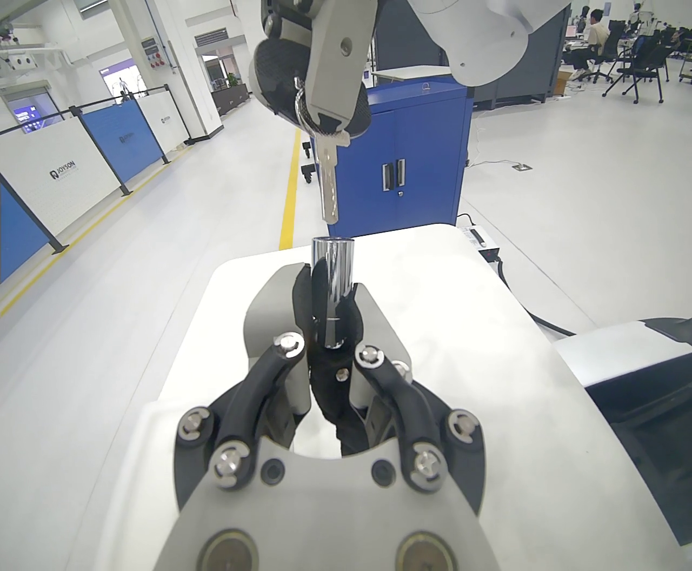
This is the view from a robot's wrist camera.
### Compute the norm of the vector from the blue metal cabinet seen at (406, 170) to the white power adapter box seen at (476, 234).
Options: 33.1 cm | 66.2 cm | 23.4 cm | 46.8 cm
66.2 cm

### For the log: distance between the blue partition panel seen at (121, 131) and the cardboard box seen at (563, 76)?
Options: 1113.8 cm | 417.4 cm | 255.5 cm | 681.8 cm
681.8 cm

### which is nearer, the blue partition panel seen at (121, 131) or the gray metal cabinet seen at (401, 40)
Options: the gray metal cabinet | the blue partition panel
the gray metal cabinet

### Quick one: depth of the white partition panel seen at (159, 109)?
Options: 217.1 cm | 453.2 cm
453.2 cm

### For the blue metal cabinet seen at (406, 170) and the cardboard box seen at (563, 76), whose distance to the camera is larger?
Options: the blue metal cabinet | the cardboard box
the cardboard box

